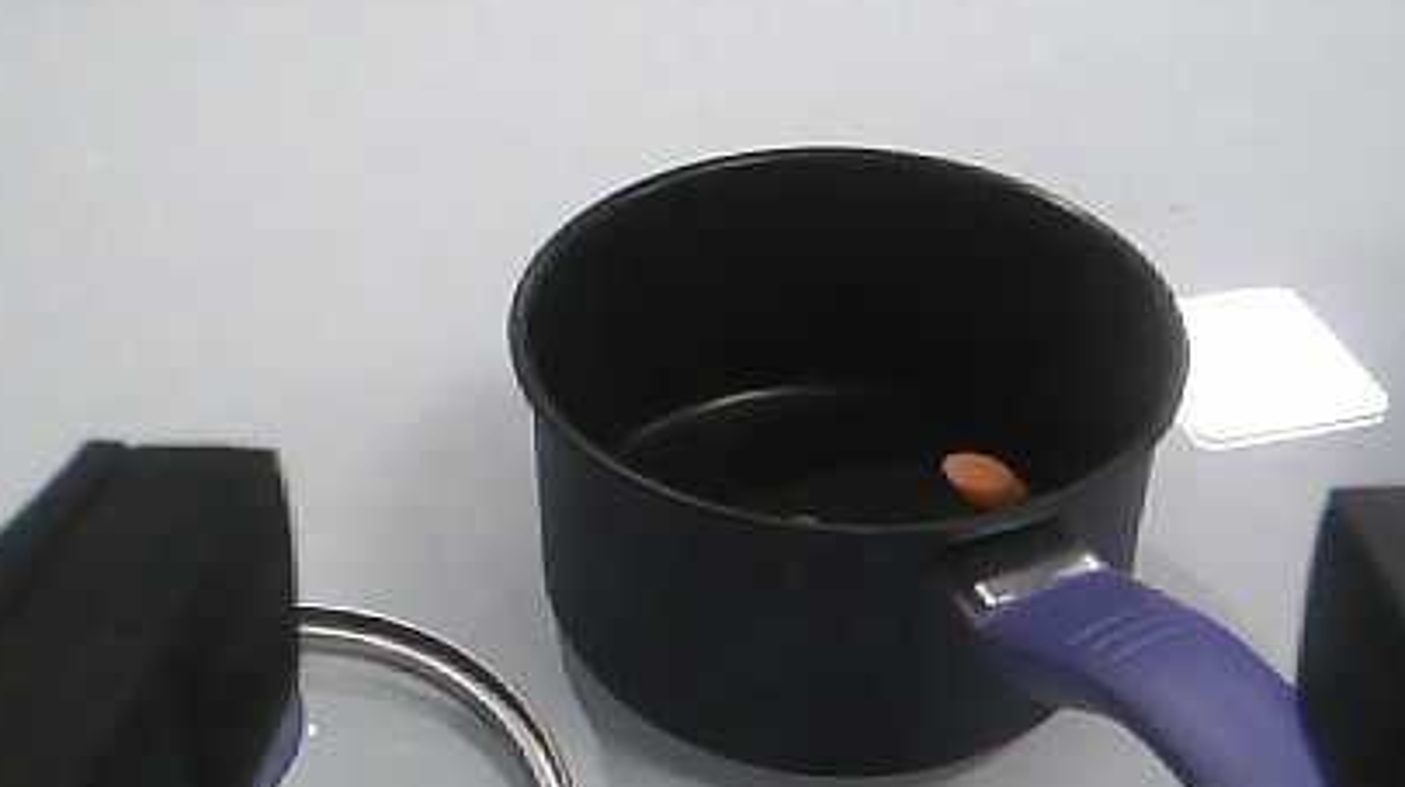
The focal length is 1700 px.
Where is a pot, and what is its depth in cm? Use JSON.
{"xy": [758, 344], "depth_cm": 52.8}
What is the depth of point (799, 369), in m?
0.534
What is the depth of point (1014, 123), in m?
0.707
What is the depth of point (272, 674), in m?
0.106
